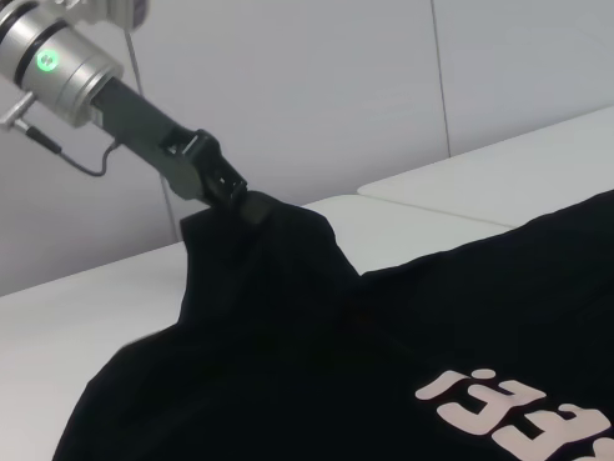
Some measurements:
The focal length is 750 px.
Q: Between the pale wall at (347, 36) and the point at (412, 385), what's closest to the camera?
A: The point at (412, 385)
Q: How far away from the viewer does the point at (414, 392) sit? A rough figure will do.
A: ~17 inches
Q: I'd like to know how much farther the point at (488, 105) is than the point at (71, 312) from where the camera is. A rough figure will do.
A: ~15 inches
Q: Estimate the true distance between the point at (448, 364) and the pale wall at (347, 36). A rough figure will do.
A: ~24 inches
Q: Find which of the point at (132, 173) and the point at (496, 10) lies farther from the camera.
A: The point at (496, 10)
